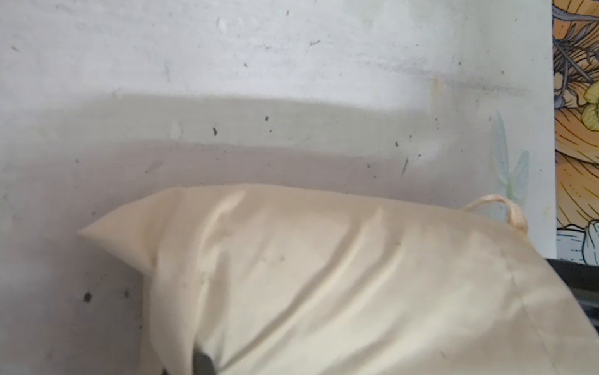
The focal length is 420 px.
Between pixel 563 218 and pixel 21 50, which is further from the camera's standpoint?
pixel 563 218

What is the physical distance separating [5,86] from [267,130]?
0.091 m

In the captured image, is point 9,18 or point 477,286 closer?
point 9,18

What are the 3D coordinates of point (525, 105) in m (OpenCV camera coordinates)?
(0.192, -0.071, 0.436)

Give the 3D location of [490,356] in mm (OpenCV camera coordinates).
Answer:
(51, 44, 144)

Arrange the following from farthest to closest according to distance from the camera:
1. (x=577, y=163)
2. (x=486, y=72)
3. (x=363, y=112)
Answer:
(x=577, y=163) → (x=486, y=72) → (x=363, y=112)

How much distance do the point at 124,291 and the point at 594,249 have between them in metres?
0.621

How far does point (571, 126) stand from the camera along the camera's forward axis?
60.1 cm

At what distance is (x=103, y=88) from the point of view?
103 mm

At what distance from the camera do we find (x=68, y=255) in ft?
0.319

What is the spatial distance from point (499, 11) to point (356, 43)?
0.742 feet

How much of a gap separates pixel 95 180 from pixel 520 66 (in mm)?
414

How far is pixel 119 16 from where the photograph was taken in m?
0.105

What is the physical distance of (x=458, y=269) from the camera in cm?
14.6

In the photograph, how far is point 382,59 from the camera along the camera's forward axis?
0.225 metres

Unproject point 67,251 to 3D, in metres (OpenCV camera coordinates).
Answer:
(-0.057, 0.015, 0.097)

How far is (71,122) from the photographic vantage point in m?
0.096

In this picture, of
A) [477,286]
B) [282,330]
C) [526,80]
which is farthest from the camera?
[526,80]

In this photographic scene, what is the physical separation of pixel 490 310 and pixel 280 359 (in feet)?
0.239

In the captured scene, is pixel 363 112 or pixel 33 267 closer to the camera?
pixel 33 267

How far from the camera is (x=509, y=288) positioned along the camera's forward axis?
6.14 inches

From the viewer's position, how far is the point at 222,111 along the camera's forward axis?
0.138m

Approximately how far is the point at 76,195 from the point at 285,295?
57mm
